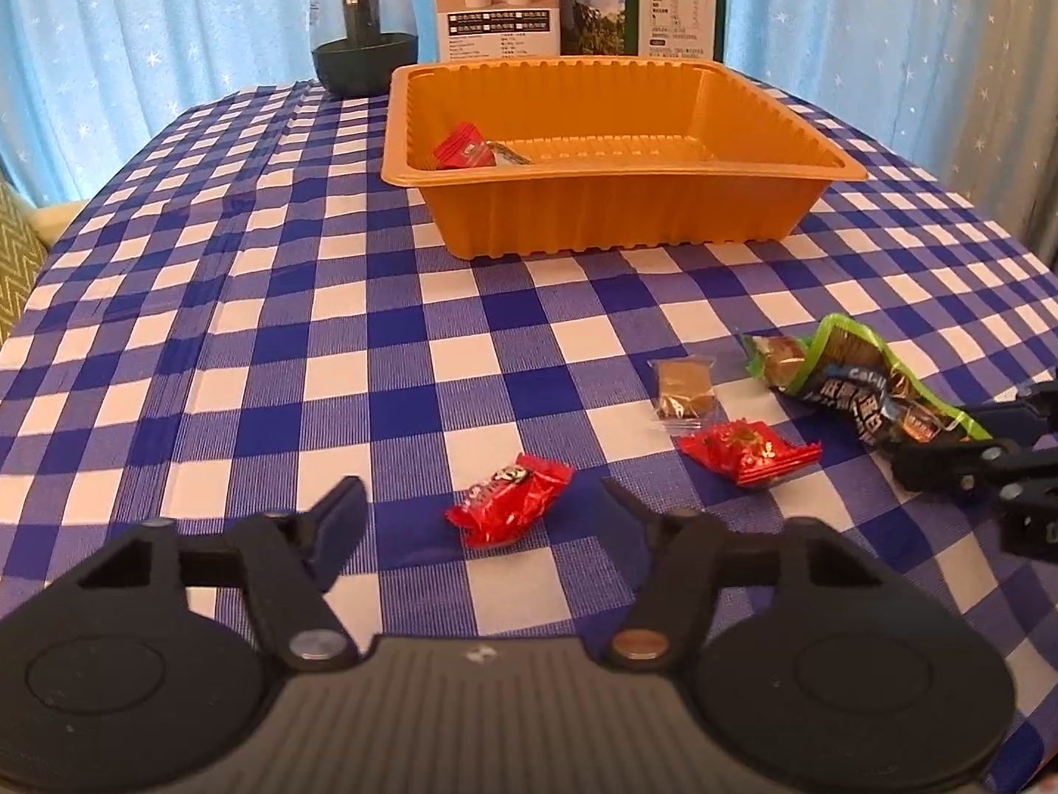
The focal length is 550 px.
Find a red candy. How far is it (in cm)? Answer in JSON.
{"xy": [507, 499], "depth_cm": 16.5}
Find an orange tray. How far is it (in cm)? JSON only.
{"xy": [614, 212], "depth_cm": 27.4}
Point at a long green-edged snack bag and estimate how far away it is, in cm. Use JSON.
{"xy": [857, 381], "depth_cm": 17.4}
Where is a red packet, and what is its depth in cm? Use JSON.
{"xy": [461, 147], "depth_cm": 28.0}
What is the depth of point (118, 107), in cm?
88.2
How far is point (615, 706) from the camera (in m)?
0.049
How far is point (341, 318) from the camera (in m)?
0.265
